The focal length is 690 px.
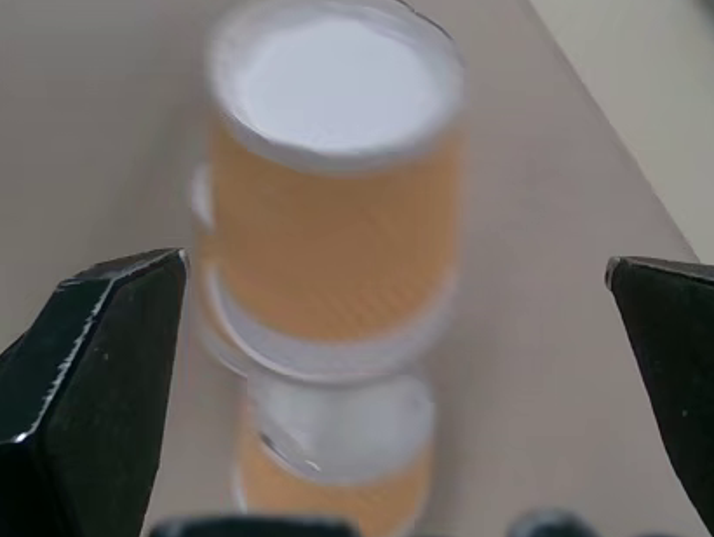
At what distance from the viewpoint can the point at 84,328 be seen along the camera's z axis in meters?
0.068

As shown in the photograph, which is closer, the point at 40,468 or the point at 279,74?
the point at 40,468

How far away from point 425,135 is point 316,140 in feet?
0.069

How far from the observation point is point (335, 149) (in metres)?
0.128

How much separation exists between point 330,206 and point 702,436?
0.262ft

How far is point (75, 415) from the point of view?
0.063m

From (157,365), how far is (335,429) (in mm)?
100

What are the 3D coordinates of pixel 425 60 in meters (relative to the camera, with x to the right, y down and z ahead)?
(0.014, -0.044, 0.142)

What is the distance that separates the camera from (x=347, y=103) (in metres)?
0.134

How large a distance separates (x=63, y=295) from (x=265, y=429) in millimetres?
114

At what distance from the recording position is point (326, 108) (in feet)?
0.437

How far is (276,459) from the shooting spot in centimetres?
18.1

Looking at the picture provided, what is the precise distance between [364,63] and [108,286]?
8.5 centimetres

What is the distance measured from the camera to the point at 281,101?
5.25 inches

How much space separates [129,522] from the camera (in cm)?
7.4

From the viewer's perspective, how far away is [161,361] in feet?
0.283

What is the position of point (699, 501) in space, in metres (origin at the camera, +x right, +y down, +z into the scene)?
(0.039, 0.027, 0.080)

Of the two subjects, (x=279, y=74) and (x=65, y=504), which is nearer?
(x=65, y=504)

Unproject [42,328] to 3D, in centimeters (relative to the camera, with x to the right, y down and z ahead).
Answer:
(-3.1, 0.6, 6.8)

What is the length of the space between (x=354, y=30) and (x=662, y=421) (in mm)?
99
